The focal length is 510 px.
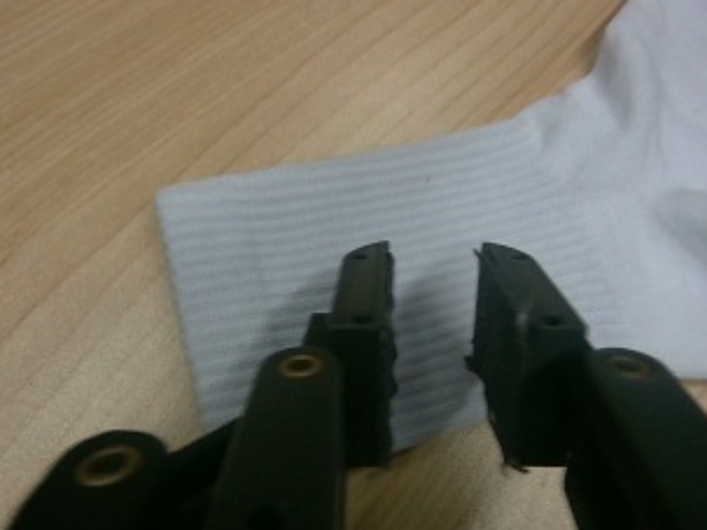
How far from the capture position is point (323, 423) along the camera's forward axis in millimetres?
61

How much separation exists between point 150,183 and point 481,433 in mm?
101

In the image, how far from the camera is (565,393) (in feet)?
0.239

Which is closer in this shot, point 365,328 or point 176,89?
point 365,328

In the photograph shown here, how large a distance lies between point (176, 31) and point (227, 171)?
48 millimetres

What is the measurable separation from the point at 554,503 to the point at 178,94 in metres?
0.139

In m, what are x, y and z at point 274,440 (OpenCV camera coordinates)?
(-0.009, 0.020, 0.059)

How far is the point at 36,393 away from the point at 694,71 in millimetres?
195

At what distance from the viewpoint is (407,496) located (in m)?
0.108

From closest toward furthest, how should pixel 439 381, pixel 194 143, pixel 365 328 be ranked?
pixel 365 328 < pixel 439 381 < pixel 194 143

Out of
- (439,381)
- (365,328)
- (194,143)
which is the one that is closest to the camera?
(365,328)

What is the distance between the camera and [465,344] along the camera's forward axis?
0.119 metres

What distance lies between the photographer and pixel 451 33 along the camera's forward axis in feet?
0.498

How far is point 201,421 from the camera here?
113 millimetres

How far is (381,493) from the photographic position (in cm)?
10.9

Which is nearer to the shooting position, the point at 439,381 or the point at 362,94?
the point at 439,381

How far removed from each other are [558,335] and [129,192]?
108mm

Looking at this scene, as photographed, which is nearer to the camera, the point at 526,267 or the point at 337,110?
the point at 526,267

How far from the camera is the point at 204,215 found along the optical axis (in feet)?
0.422

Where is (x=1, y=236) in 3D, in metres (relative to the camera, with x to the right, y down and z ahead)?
(-0.084, -0.007, 0.126)

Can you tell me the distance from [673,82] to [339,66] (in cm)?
9.8

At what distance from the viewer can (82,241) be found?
12.6cm

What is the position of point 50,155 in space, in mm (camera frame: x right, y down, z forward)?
(-77, -28, 134)
